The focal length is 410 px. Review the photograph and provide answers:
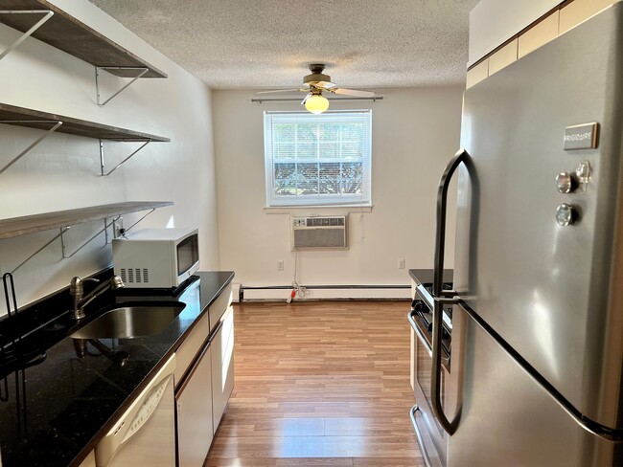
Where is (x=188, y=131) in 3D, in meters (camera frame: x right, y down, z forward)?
(-1.12, -0.93, 3.75)

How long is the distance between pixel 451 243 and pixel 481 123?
12.8 ft

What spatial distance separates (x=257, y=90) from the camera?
15.1ft

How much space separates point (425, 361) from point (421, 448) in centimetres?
51

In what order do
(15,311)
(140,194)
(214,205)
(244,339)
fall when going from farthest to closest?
1. (214,205)
2. (244,339)
3. (140,194)
4. (15,311)

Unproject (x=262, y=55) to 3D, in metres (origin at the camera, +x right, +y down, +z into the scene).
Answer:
(-0.38, -1.37, 3.17)

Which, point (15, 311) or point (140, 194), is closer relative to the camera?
point (15, 311)

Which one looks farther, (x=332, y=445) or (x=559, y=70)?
(x=332, y=445)

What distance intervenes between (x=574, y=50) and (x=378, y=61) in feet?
9.73

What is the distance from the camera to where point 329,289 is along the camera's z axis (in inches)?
193

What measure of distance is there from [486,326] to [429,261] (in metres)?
3.90

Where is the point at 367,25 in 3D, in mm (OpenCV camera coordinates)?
(344, -1281, 2525)

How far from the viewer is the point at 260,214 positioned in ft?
15.8

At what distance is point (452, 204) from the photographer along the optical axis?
4.70m

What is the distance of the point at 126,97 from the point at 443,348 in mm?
2278

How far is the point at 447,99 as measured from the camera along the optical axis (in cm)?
461

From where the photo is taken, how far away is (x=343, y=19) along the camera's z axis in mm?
2420

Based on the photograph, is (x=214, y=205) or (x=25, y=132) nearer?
(x=25, y=132)

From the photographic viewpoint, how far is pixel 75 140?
2000mm

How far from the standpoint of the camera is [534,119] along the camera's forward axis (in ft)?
2.67

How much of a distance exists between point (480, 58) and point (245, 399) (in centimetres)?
257

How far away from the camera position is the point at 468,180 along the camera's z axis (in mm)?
1186

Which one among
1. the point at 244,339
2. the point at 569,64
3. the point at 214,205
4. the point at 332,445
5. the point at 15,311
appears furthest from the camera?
the point at 214,205
